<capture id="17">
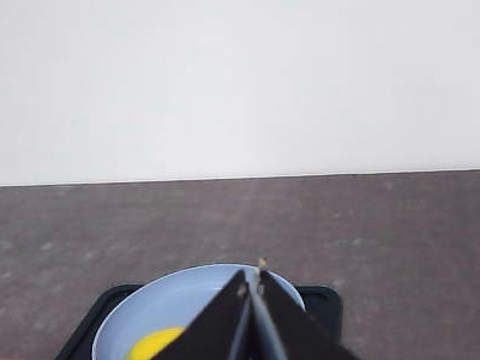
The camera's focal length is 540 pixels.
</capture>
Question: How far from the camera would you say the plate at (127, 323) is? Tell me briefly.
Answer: I'd estimate 53.5 centimetres.

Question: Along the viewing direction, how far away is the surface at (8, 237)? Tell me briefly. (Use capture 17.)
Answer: Roughly 79.2 centimetres.

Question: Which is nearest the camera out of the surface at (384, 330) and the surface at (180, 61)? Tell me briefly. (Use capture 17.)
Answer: That would be the surface at (384, 330).

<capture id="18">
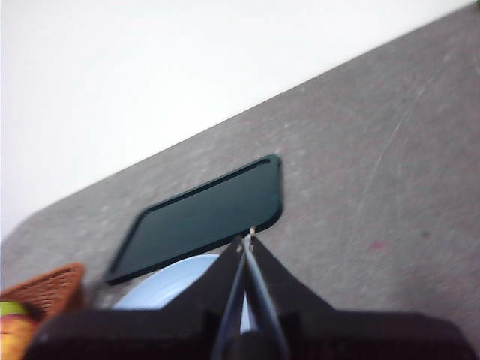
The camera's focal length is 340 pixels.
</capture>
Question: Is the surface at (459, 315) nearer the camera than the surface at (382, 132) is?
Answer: Yes.

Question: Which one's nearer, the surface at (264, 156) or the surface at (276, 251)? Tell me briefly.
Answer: The closer one is the surface at (276, 251).

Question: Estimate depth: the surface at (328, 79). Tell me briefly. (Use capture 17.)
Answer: Depth: 76.4 centimetres.

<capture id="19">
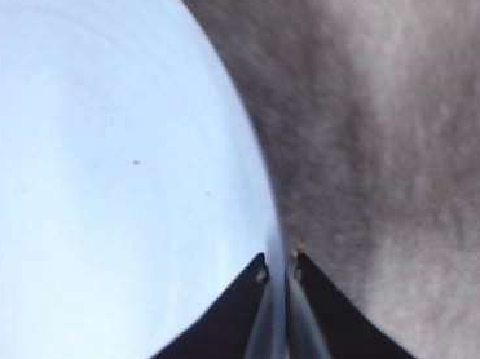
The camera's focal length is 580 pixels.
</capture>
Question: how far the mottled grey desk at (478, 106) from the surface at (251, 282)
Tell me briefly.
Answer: Looks like 6.8 centimetres.

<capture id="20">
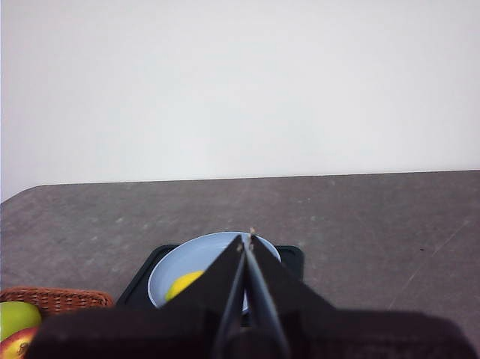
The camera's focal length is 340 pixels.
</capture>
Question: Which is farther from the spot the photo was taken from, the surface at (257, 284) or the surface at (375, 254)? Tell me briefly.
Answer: The surface at (375, 254) is deeper.

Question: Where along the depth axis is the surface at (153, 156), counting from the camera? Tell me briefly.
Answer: 88.3 centimetres or so.

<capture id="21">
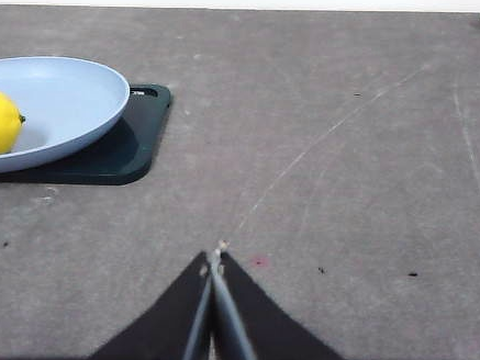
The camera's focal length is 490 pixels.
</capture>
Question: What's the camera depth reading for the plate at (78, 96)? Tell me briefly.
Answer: Looks like 45.0 centimetres.

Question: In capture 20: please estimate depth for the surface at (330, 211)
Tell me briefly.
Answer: It's about 66.1 centimetres away.

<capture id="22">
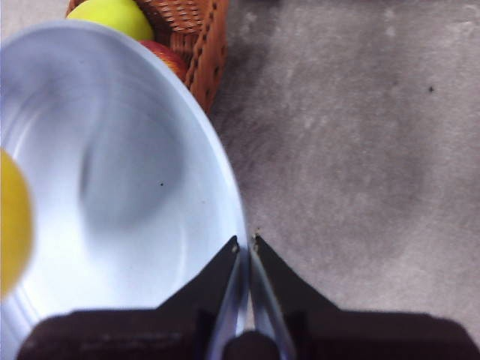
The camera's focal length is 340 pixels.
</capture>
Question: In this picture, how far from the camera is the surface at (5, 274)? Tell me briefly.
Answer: Depth: 18.7 centimetres.

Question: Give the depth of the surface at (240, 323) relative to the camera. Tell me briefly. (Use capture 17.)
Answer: About 10.2 centimetres from the camera.

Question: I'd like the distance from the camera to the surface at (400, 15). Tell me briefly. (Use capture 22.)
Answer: The depth is 25.1 centimetres.

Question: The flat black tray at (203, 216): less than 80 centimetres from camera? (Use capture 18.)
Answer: Yes.

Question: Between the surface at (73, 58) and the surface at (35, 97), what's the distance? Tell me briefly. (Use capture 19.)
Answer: 1.8 centimetres or so.

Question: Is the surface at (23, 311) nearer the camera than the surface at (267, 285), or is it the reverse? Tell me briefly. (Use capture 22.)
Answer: That would be the surface at (267, 285).

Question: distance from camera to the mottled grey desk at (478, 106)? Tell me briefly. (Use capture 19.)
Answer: Around 13.3 centimetres.

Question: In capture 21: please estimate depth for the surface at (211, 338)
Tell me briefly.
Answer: About 12.0 centimetres.

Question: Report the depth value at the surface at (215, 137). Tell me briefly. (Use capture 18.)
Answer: It's about 72.4 centimetres away.

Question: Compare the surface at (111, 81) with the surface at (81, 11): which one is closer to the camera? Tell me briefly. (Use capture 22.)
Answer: It looks like the surface at (111, 81) is nearer.

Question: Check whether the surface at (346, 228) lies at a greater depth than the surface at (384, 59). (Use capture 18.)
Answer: No.

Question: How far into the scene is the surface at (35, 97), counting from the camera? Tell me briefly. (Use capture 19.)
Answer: 17.4 centimetres.

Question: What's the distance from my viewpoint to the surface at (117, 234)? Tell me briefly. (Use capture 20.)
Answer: Depth: 69.0 centimetres.

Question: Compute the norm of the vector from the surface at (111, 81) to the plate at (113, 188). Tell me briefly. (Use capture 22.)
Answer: Looks like 5.5 centimetres.

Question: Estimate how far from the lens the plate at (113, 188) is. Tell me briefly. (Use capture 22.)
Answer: Close to 18.1 centimetres.

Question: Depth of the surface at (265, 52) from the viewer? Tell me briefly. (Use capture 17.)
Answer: 76.7 centimetres.

